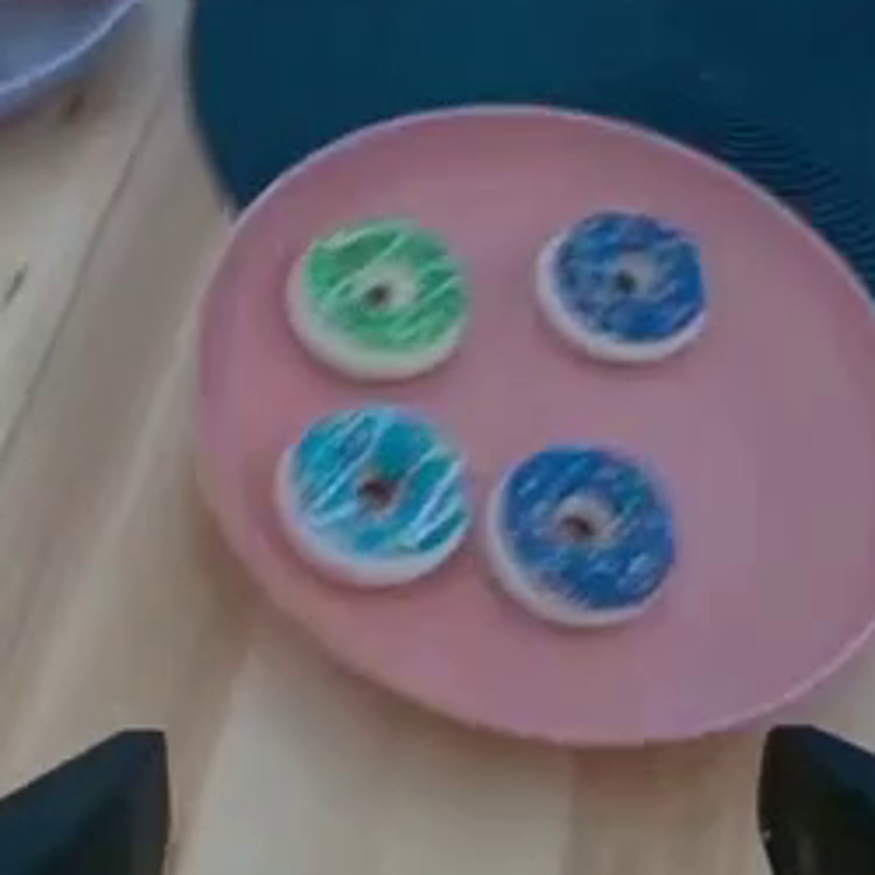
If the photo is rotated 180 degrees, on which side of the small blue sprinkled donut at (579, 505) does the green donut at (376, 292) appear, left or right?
Right
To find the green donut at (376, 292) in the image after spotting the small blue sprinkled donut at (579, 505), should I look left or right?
Left
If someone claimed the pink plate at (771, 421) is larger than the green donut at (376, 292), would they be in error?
No
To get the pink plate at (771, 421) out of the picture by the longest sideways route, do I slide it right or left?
Left
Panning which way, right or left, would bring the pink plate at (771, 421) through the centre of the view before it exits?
Right
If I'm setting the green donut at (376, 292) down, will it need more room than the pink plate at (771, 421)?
No
